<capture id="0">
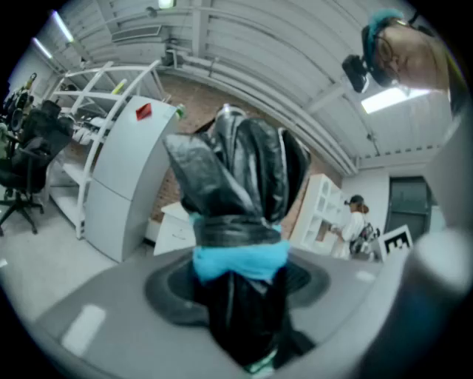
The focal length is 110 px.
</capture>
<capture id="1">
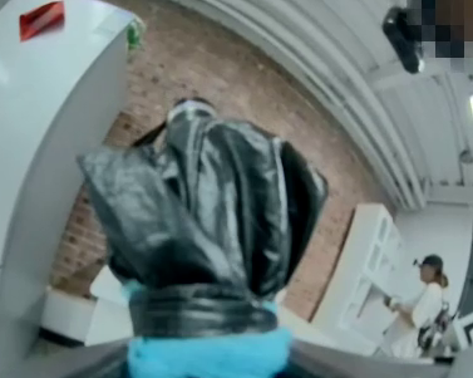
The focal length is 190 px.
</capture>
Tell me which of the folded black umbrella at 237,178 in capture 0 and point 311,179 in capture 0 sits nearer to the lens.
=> the folded black umbrella at 237,178 in capture 0
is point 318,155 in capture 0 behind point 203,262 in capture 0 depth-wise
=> yes
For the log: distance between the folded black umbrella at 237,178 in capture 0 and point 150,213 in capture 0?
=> around 1.528 meters
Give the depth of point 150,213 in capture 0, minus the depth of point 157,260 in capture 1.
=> 1.065 meters
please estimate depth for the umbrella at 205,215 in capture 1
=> around 0.088 meters
